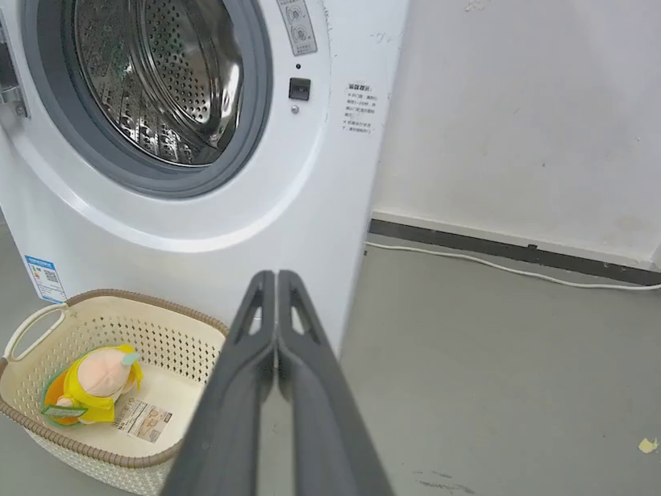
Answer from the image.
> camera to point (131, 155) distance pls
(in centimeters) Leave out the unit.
55.7
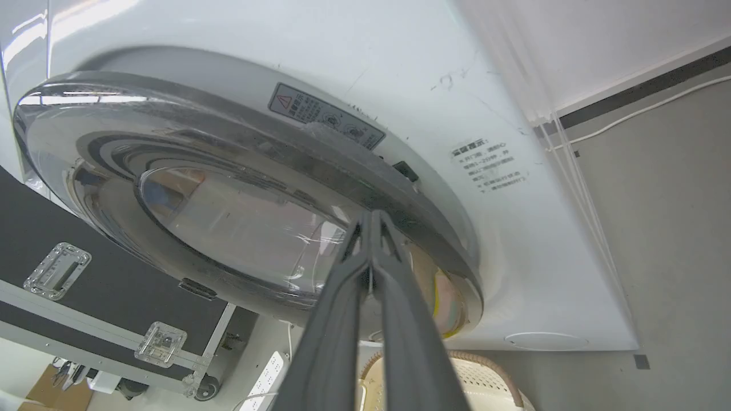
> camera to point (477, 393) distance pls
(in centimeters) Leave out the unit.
50.0
